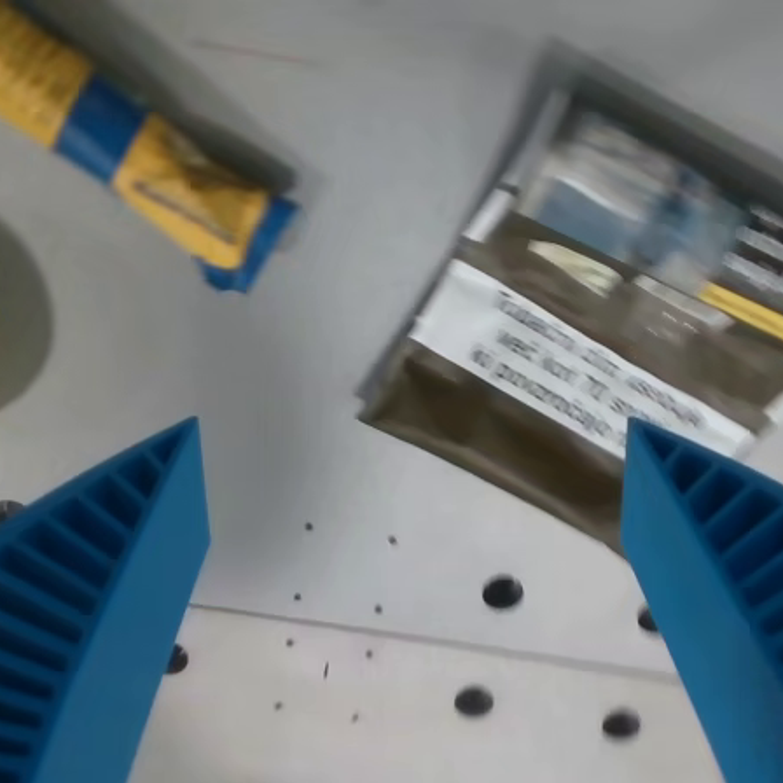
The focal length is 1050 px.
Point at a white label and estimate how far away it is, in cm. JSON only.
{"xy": [554, 364], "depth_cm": 40.8}
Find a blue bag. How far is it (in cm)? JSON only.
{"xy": [100, 123], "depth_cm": 34.3}
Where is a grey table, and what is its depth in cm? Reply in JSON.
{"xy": [380, 577], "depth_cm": 45.6}
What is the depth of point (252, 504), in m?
0.44
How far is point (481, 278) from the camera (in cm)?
39.6
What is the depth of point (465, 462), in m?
0.42
